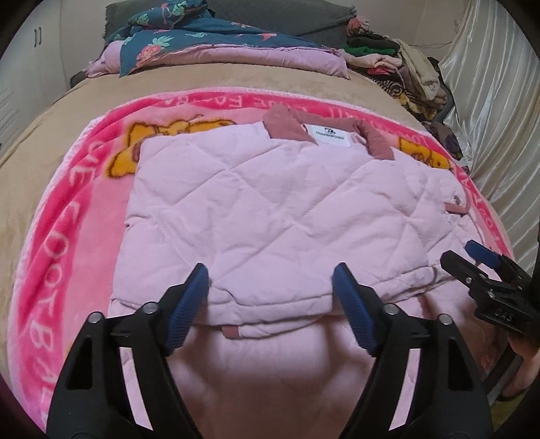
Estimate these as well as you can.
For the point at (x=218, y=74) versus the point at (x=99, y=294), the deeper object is the point at (x=218, y=74).
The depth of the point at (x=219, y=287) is 11.4 cm.
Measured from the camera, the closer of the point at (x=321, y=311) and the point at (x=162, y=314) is the point at (x=162, y=314).
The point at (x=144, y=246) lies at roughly 12.4 cm from the camera.
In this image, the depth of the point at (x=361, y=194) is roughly 16.3 cm.
